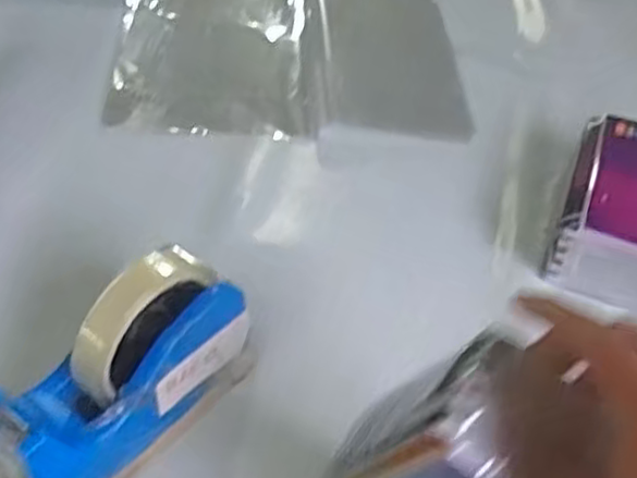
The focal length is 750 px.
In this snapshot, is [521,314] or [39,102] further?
[39,102]

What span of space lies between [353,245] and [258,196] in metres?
0.084

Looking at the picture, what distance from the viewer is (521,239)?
23.22 inches

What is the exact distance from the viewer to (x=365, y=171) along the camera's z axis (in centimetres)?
61.6

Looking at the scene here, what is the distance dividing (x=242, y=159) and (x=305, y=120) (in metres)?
0.073

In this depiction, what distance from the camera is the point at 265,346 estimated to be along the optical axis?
1.609 feet

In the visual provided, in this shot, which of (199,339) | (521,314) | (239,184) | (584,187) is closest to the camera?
(521,314)

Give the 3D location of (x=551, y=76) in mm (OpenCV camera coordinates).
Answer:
(209, -146, 693)

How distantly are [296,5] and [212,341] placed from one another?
1.408 ft

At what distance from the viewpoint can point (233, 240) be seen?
0.560 m

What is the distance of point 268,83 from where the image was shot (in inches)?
26.45

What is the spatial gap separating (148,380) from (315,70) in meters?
0.375

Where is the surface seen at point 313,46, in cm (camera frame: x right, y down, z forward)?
(-0.5, -18.0, 70.3)

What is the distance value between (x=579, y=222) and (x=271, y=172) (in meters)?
0.235

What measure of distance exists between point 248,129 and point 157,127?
7.7cm

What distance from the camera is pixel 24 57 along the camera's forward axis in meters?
0.662

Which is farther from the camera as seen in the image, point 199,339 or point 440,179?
point 440,179

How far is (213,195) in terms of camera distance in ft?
1.915

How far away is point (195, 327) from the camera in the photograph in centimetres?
41.5

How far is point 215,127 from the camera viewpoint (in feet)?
2.076

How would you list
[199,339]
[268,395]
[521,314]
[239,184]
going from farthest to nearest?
[239,184] → [268,395] → [199,339] → [521,314]

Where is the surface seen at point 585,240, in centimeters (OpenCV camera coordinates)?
(17.3, 0.1, 50.5)

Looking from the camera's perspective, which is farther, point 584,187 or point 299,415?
point 584,187
